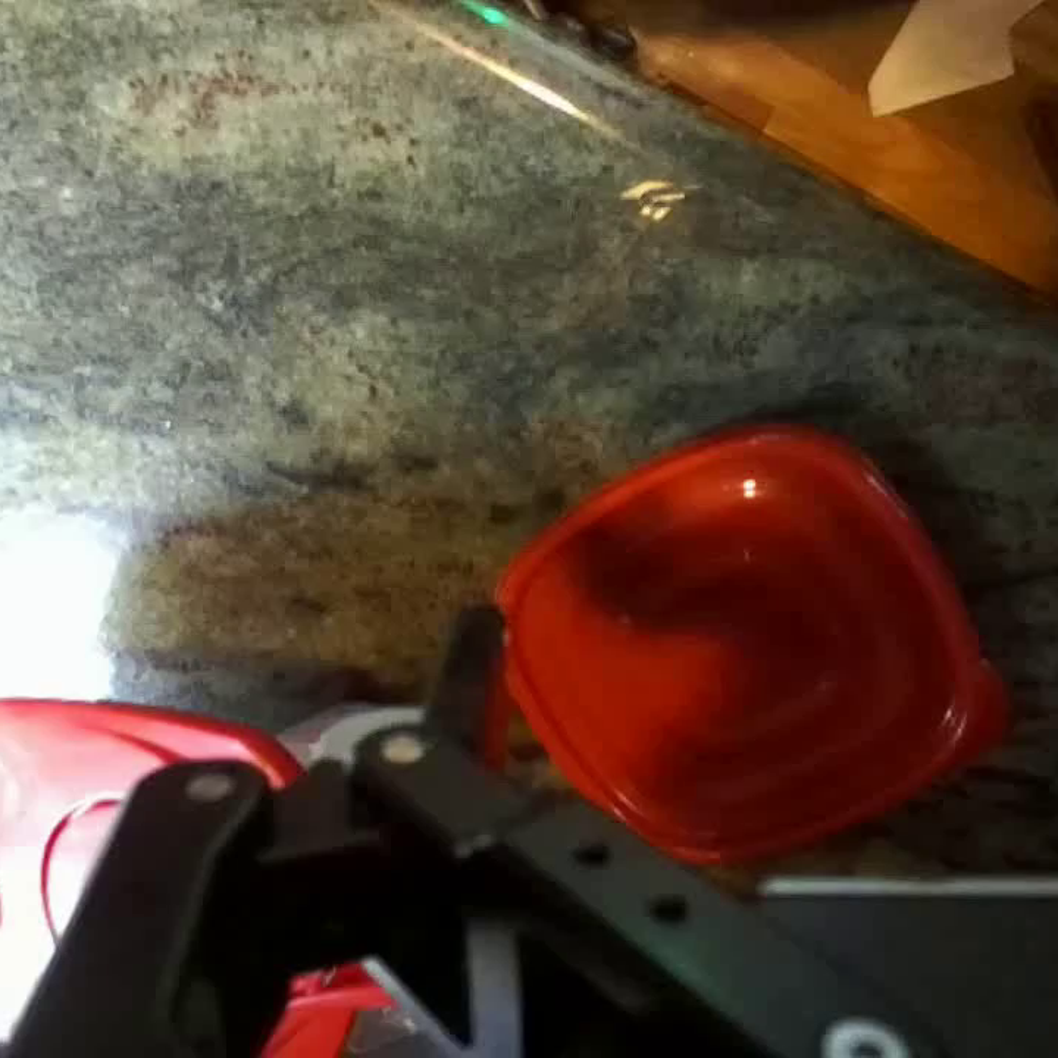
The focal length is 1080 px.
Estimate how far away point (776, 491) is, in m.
0.37
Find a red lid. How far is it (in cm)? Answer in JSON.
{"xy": [751, 681], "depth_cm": 40.1}
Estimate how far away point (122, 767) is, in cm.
36.6
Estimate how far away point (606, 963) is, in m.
0.08
